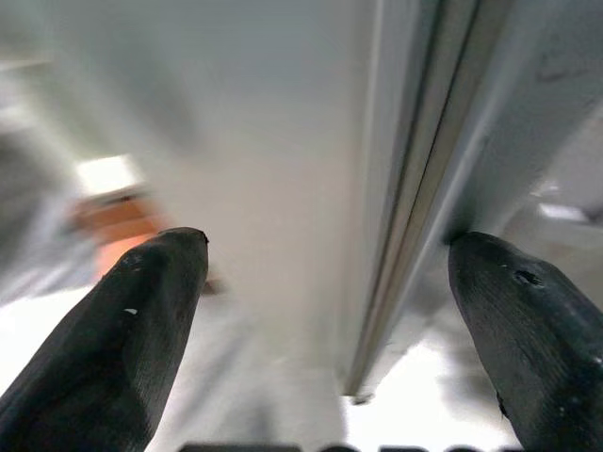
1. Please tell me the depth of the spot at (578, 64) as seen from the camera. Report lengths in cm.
about 6.7 centimetres
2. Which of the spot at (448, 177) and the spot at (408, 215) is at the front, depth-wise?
the spot at (448, 177)
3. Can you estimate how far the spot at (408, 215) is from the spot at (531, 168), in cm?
about 3.6 centimetres
